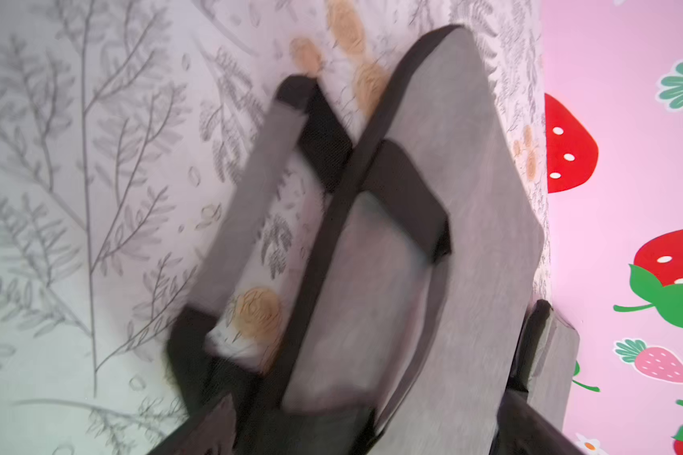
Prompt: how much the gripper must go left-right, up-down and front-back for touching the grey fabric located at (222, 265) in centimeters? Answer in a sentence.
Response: 7.7 cm left, 1.7 cm up and 5.9 cm forward to get there.

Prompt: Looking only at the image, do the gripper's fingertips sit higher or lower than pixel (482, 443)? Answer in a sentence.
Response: In the image, the gripper's fingertips appear higher than pixel (482, 443).

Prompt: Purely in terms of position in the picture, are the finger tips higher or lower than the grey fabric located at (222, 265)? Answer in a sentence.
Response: In the picture, the finger tips appear lower than the grey fabric located at (222, 265).

